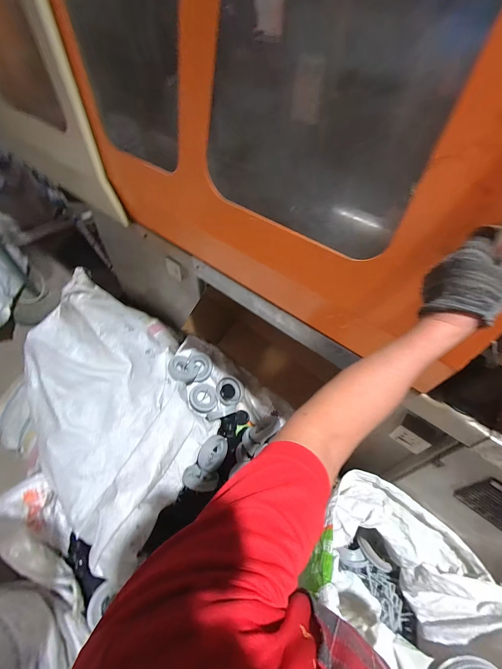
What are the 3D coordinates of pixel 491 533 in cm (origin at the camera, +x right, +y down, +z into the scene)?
(80.4, 66.5, 95.4)

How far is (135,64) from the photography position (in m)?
0.75

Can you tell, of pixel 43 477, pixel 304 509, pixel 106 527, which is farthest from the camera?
pixel 43 477

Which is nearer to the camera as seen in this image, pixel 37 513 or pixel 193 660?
pixel 193 660

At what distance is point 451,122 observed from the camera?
318mm

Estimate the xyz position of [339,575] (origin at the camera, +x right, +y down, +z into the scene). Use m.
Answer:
(0.226, 0.616, 0.727)

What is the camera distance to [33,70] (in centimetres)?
81.6

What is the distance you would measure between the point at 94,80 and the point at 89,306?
2.356 ft

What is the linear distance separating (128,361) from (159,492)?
0.52m

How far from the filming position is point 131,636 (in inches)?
5.80

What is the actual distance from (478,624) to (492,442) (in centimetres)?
57.0

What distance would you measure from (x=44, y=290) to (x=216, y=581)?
2.10m

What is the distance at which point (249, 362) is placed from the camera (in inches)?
56.43

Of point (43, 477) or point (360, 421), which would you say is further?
point (43, 477)

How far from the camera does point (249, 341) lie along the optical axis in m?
1.41

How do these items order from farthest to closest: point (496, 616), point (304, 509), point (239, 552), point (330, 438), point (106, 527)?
point (106, 527)
point (496, 616)
point (330, 438)
point (304, 509)
point (239, 552)

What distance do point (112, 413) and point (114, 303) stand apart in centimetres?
45.4

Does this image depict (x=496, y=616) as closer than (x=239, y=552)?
No

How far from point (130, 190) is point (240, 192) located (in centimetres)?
47.7

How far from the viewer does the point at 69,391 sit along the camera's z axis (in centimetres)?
110.2

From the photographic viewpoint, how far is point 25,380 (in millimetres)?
1213

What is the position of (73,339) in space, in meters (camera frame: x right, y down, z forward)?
(-0.750, 0.022, 1.205)

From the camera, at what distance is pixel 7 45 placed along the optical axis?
77.4 centimetres
